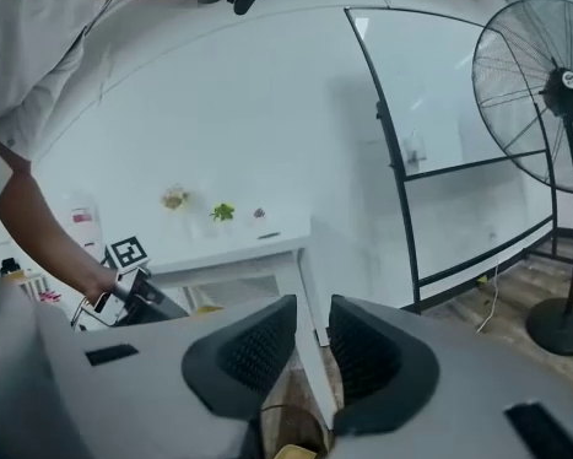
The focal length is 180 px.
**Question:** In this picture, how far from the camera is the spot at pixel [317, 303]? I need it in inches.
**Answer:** 37.5 in

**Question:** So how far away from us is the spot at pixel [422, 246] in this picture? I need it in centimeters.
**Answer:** 89.9 cm

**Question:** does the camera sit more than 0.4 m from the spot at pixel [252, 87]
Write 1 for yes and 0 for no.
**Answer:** 1

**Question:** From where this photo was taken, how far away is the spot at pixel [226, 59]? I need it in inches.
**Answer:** 34.3 in

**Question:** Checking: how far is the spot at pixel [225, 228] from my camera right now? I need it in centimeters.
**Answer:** 91.8 cm

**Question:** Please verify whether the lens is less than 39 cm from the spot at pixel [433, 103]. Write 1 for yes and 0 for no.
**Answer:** 0

